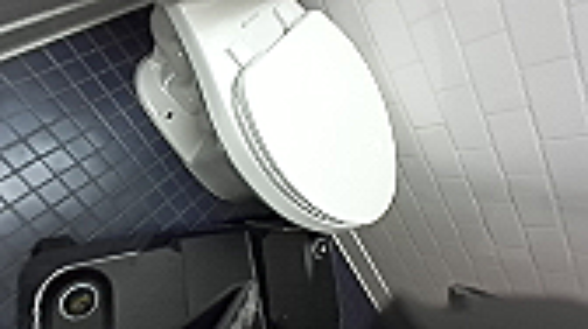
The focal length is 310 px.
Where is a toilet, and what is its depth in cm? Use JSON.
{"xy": [260, 96], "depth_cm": 51.9}
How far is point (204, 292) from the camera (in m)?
0.660
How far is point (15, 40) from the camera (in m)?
0.691
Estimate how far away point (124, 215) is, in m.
0.802
